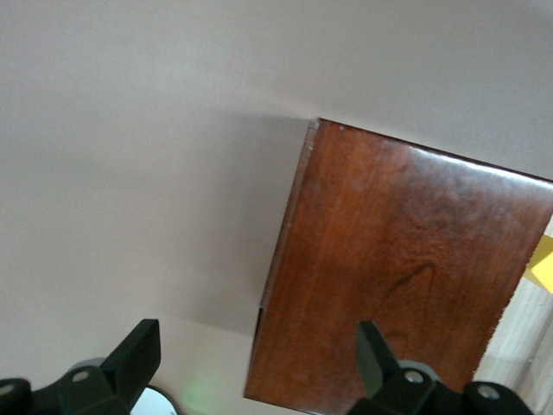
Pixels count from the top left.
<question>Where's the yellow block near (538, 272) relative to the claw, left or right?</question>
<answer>Pretty sure it's right.</answer>
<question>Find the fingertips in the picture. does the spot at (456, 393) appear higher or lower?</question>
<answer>In the picture, the spot at (456, 393) appears lower than the fingertips.</answer>
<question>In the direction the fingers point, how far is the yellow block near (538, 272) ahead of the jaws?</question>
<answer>About 0.229 m, forward only.</answer>
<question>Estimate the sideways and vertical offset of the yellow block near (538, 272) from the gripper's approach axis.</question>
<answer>You'd move 0.319 m to the right and 0.031 m down.</answer>
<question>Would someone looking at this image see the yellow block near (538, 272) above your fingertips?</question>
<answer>Yes.</answer>
